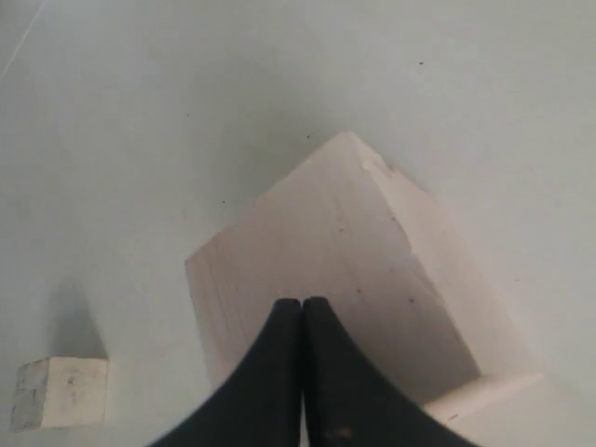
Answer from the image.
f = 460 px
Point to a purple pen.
not found
How far does the camera sit from the small cube @ (60, 392)? Give it in cm. Roughly is fine.
28
